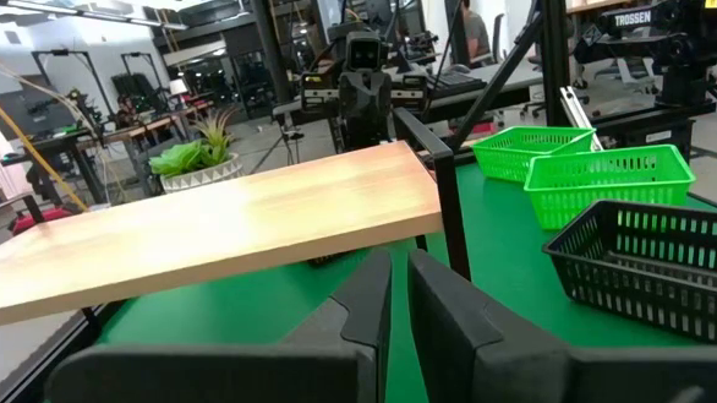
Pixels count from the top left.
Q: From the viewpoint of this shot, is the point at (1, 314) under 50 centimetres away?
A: yes
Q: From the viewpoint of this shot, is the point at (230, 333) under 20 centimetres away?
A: no
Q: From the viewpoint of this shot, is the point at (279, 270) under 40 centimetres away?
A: no
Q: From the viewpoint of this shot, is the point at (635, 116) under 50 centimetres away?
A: no
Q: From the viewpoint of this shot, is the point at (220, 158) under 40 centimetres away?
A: no
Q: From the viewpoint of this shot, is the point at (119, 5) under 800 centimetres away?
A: yes
